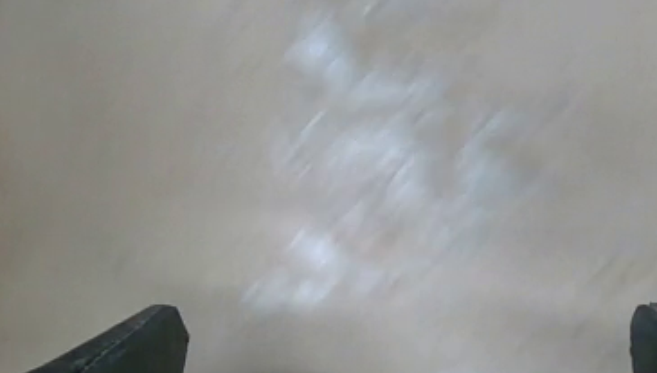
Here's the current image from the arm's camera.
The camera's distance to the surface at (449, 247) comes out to 262 mm.
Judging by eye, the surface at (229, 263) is 287 mm from the camera.
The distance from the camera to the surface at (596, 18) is 252 mm.
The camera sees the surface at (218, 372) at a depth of 285 mm.
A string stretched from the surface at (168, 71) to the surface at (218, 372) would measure 112 mm.
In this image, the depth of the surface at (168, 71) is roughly 302 mm.
